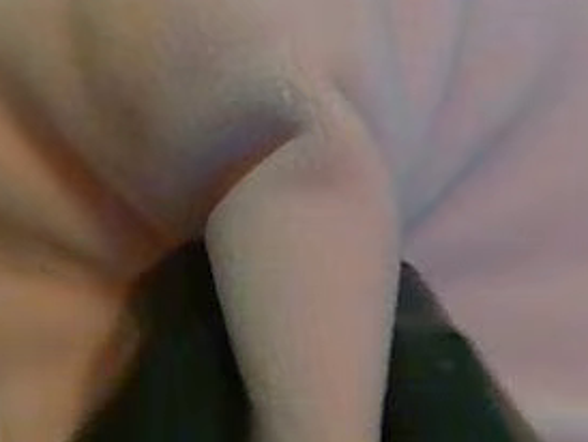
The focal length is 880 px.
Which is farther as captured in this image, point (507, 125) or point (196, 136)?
point (507, 125)

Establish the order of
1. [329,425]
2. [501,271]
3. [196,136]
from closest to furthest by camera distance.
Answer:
1. [329,425]
2. [196,136]
3. [501,271]

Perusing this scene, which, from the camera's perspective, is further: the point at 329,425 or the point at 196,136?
the point at 196,136

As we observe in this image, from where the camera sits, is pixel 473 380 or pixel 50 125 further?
pixel 50 125

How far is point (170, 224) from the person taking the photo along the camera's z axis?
3.61 inches

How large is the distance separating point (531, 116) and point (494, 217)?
0.050 ft

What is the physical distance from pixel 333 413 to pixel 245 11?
0.039 metres

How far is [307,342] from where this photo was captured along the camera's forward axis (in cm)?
6.7

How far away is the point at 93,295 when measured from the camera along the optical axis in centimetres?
9.5

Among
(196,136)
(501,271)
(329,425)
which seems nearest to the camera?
(329,425)

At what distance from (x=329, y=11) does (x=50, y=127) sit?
1.30 inches

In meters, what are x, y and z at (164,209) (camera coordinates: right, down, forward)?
(-0.014, -0.001, 0.092)

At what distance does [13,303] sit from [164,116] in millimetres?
29

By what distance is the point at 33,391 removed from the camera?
3.62 inches

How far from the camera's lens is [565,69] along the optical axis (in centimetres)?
12.0

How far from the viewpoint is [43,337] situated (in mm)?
95

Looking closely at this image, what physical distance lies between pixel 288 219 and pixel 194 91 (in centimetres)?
2.0

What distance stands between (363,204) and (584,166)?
5.5cm

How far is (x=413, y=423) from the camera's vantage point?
0.215 feet

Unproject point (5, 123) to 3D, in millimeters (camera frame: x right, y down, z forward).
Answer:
(-33, -11, 96)

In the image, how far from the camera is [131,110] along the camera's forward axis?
3.52 inches

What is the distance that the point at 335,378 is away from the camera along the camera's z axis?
0.066 m

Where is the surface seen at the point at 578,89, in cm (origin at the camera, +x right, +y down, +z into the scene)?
(3.8, -1.8, 12.0)
